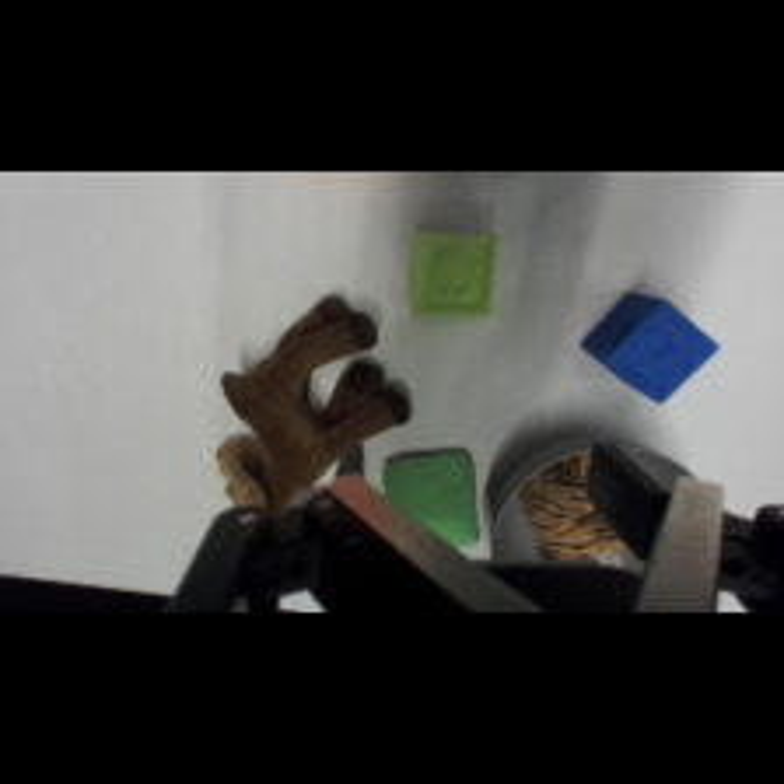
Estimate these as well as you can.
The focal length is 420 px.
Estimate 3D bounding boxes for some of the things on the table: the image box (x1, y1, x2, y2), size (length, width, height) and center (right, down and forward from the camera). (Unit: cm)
1. blue block: [581, 294, 721, 402]; [6.2, 5.8, 5.4]; [18.8, -3.6, 32.3] cm

